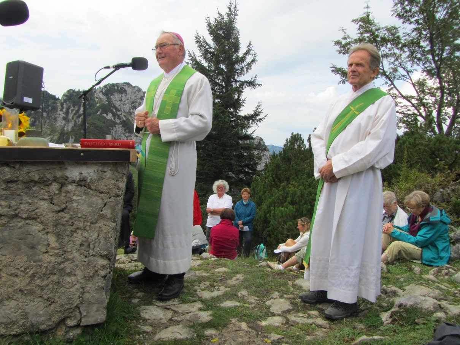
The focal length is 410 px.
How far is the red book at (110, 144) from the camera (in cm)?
275.2
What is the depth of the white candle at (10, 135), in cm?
305.9
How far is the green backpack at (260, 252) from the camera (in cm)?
814.8
